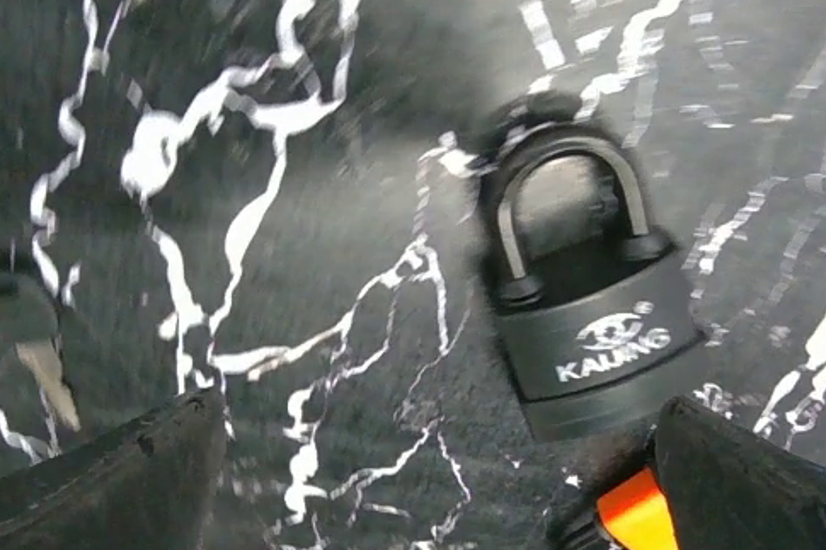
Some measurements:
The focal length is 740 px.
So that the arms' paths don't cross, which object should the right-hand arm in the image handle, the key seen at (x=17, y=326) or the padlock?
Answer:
the padlock
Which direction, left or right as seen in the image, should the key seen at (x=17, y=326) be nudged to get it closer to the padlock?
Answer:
right
